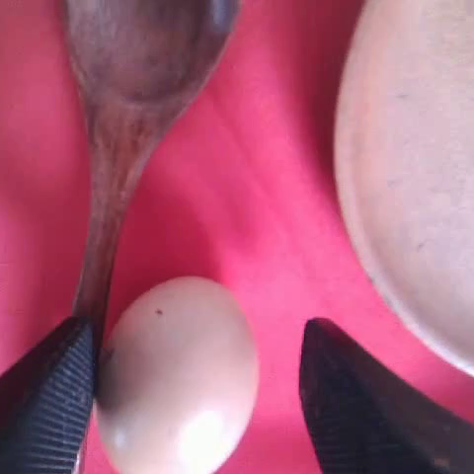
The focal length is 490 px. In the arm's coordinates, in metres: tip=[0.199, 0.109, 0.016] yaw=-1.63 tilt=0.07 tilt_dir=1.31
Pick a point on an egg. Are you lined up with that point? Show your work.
Egg: at (179, 379)
Going straight down, the gripper lands at: (193, 346)
Error right in the image ≈ -0.002 m
Error up in the image ≈ 0.000 m
Image right, in the arm's axes = (cos(yaw), sin(yaw)) = (cos(-1.63), sin(-1.63)) = (-0.059, -0.998)
Image up, in the arm's axes = (-sin(yaw), cos(yaw)) = (0.998, -0.059)
Move = error right × image right + error up × image up = -0.002 × (-0.059, -0.998) + 0.000 × (0.998, -0.059) = (0.000, 0.002) m
Goal = tip + move = (0.199, 0.109) + (0.000, 0.002) = (0.199, 0.111) m
Length of the move = √(0.000² + 0.002²) = 0.002 m
Lined up (within 0.02 m)? 0.002 < 0.02, so yes
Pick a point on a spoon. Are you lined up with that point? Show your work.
Spoon: at (119, 148)
Going straight down, the gripper lands at: (193, 346)
Error right in the image ≈ -0.020 m
Error up in the image ≈ 0.046 m
Image right, in the arm's axes = (cos(yaw), sin(yaw)) = (cos(-1.63), sin(-1.63)) = (-0.059, -0.998)
Image up, in the arm's axes = (-sin(yaw), cos(yaw)) = (0.998, -0.059)
Move = error right × image right + error up × image up = -0.020 × (-0.059, -0.998) + 0.046 × (0.998, -0.059) = (0.047, 0.017) m
Goal = tip + move = (0.199, 0.109) + (0.047, 0.017) = (0.246, 0.126) m
Length of the move = √(0.047² + 0.017²) = 0.050 m
Lined up (within 0.02 m)? 0.050 ≥ 0.02, so no
